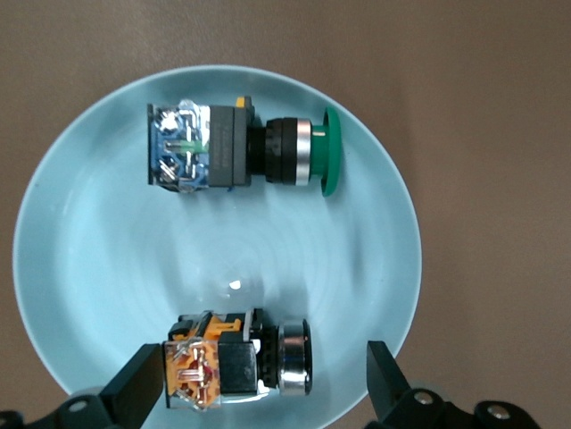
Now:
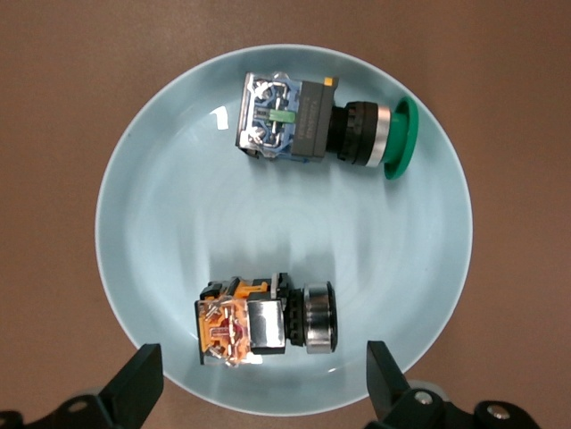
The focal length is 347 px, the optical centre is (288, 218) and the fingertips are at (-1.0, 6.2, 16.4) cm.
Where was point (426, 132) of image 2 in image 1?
[359, 140]
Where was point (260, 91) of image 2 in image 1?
[168, 122]
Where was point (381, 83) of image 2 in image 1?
[301, 94]
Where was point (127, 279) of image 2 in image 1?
[63, 329]
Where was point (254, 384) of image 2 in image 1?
[228, 424]
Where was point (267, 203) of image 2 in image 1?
[203, 234]
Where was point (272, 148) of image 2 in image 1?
[189, 182]
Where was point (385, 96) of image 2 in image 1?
[310, 107]
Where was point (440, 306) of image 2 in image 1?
[398, 318]
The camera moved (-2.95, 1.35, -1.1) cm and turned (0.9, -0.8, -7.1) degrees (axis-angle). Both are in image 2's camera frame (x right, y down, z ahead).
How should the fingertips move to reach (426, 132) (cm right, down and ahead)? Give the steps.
Same point in image 1: (359, 140)
Lens distortion: small
Without the rotation = (359, 140) rotated by (-0.9, 0.8, 7.1) degrees = (373, 155)
Shift in x = 373 − 426 = -53 px
Pixels from centre = 373 − 288 = 85 px
Depth = (focal length × move right − pixels from centre × move ahead) ÷ shift = (347 × (-2.95) − 85 × (-1.1)) ÷ (-53) = (-1023.65 − (-93.5)) ÷ (-53) = -930.15 ÷ (-53) = 17.6 cm
Right of the camera = (x − centre x) × depth ÷ focal length = (426 − 288) × 17.6 ÷ 347 = 7.0 cm
Down from the camera = (y − centre y) × depth ÷ focal length = (132 − 218) × 17.6 ÷ 347 = -4.4 cm
Offset = (right, down, depth) − fingertips = (7.0, -4.4, 17.6) − (-1.0, 6.2, 16.4) = (8.0, -10.6, 1.2) cm
If I closed now, would that point be between the fingertips? no
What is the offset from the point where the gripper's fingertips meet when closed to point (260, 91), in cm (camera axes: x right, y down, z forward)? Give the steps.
Same point in image 1: (168, 122)
Lens distortion: small
Without the rotation = (168, 122) rotated by (-0.9, 0.8, 7.1) degrees = (186, 115)
Shift in x = 186 − 260 = -74 px
Pixels from centre = 186 − 288 = -102 px
Depth = (focal length × move right − pixels from centre × move ahead) ÷ shift = (347 × (-2.95) − (-102) × (-1.1)) ÷ (-74) = (-1023.65 − 112.2) ÷ (-74) = -1135.85 ÷ (-74) = 15.3 cm
Right of the camera = (x − centre x) × depth ÷ focal length = (260 − 288) × 15.3 ÷ 347 = -1.2 cm
Down from the camera = (y − centre y) × depth ÷ focal length = (91 − 218) × 15.3 ÷ 347 = -5.6 cm
Offset = (right, down, depth) − fingertips = (-1.2, -5.6, 15.3) − (-1.0, 6.2, 16.4) = (-0.2, -11.8, -1.1) cm
If I closed now, would that point be between the fingertips? no
